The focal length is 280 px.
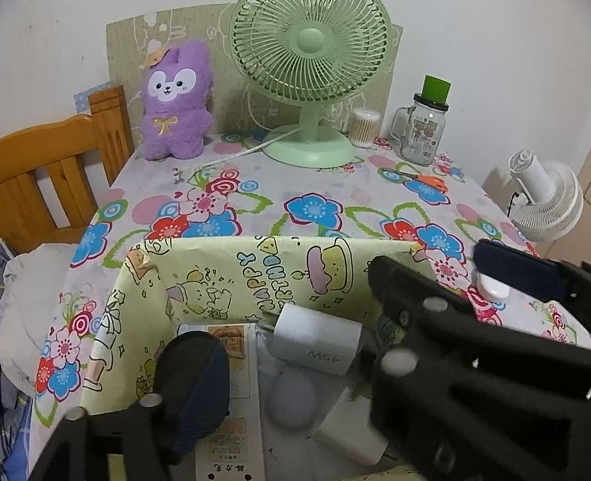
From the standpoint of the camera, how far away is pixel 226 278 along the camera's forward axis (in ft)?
0.600

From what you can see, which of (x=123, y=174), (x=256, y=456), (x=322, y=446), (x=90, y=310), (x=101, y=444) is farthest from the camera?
(x=123, y=174)

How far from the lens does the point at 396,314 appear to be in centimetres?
8.2

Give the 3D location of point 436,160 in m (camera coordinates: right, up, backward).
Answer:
(0.318, 0.189, -0.566)

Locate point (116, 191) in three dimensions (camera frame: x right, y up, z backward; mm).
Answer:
(-286, 85, -383)

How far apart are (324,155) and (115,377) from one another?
43.6 centimetres

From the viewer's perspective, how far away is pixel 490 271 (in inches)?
4.79

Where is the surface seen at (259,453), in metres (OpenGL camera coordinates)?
(-0.023, -0.127, -0.133)

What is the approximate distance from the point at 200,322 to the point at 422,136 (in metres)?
0.509

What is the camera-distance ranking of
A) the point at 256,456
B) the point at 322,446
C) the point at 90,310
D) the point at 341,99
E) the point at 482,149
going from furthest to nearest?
the point at 482,149 > the point at 341,99 > the point at 90,310 > the point at 322,446 > the point at 256,456

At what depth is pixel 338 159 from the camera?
1.554 ft

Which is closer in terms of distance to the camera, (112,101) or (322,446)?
(322,446)

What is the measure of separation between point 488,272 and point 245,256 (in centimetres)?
14.3

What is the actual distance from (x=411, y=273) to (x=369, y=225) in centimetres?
27.4

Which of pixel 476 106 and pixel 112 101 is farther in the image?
pixel 476 106

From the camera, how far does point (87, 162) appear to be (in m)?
0.502

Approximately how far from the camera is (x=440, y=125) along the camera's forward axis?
1.550ft

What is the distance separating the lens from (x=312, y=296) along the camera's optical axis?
0.200 metres

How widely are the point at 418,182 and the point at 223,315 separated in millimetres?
417

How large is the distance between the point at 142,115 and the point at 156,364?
0.523 meters

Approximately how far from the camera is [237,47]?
12.40 inches

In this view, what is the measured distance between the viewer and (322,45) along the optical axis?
0.291 metres

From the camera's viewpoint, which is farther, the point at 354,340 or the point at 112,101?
the point at 112,101
